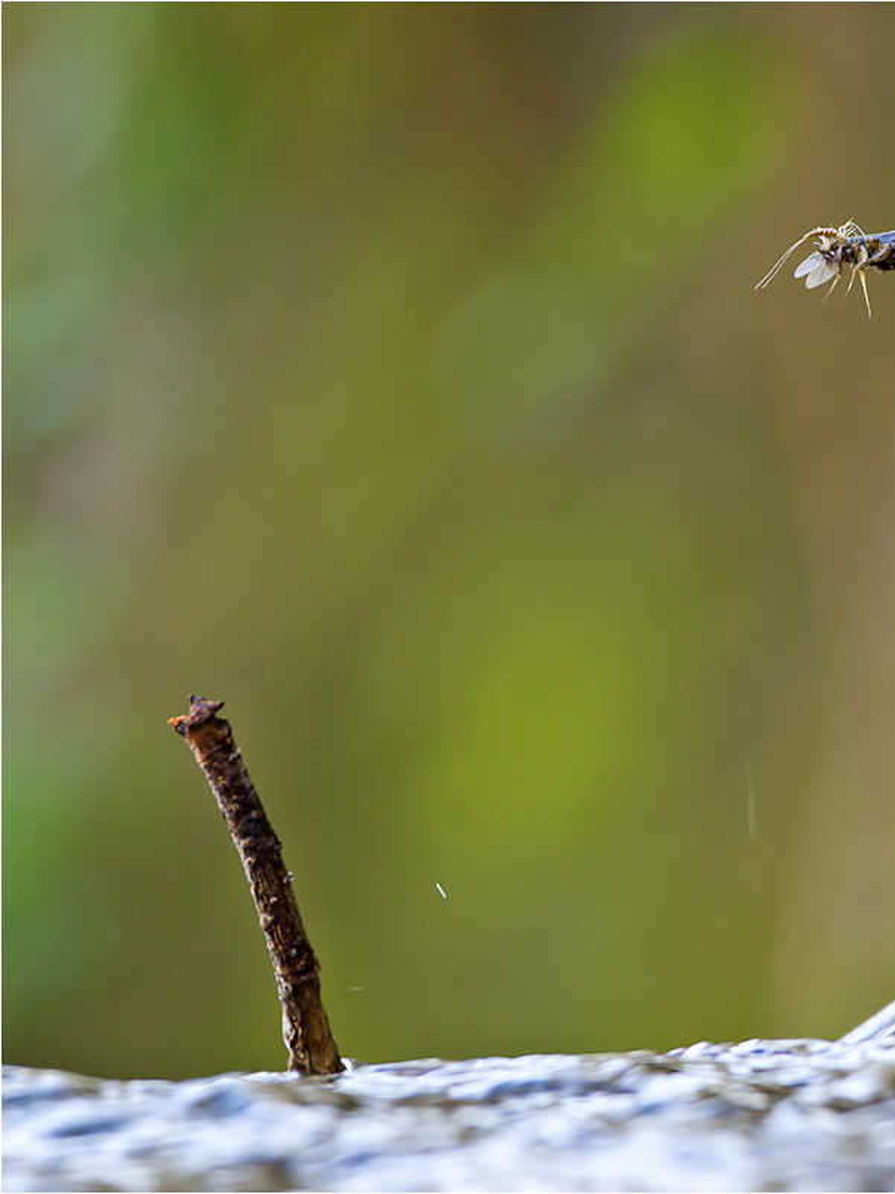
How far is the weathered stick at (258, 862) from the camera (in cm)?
435.5
